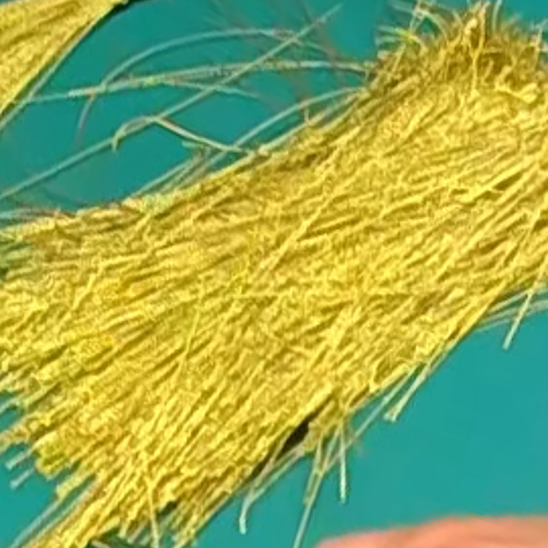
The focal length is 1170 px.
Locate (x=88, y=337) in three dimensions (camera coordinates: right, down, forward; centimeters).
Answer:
(-6.0, 2.1, 39.5)

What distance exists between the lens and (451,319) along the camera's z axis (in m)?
0.394

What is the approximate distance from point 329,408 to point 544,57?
0.622 feet

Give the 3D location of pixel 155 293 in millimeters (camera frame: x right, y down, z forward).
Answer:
(-39, 6, 401)

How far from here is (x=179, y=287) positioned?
1.315ft

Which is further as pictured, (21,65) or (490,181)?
(21,65)

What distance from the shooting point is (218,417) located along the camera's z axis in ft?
1.211

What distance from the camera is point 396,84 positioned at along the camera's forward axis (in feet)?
1.510

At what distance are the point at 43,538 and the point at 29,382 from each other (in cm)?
5.6

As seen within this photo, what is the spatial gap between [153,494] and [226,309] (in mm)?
66

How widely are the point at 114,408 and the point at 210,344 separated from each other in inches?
1.39

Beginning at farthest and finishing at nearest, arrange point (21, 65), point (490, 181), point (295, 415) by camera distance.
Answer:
point (21, 65), point (490, 181), point (295, 415)

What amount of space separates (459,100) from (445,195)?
49 mm

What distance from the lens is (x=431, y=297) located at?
0.393 meters

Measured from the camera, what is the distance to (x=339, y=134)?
445mm

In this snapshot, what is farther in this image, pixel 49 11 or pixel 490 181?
pixel 49 11

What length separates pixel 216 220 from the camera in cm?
42.0

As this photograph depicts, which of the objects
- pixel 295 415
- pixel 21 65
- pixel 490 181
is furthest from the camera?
pixel 21 65

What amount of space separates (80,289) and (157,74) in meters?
0.122

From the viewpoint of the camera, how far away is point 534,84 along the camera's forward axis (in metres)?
0.451

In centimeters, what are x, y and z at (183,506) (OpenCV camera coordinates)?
(-2.6, 6.8, 35.6)

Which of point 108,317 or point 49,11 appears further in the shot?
point 49,11

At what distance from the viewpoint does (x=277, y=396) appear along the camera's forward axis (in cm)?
37.0
